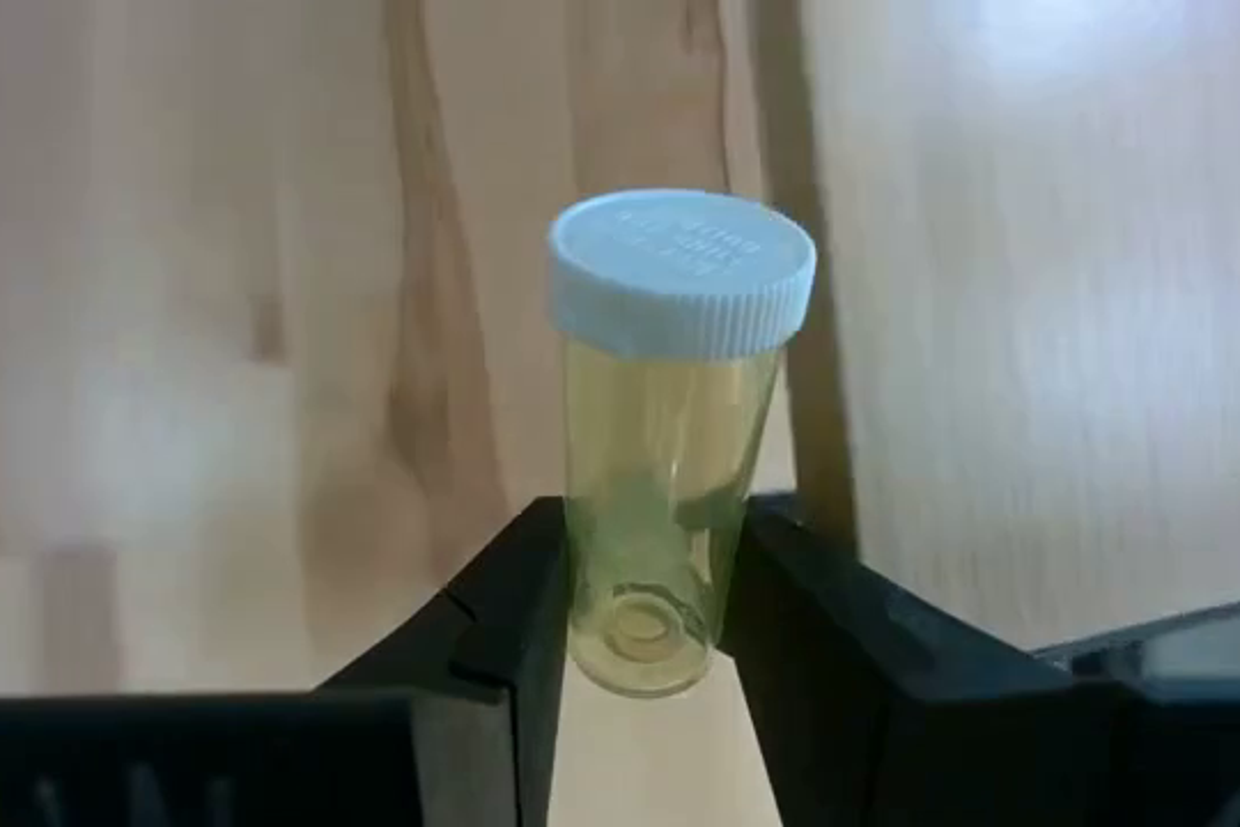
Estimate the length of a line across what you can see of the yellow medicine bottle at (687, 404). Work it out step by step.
Real size ~ 6.2 cm
Opposite edges: (680, 192), (698, 681)
Size in the image = sqrt((698 - 680)**2 + (681 - 192)**2) = 489 px
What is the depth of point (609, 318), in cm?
7.0
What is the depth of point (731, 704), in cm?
24.5
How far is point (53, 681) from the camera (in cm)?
18.4
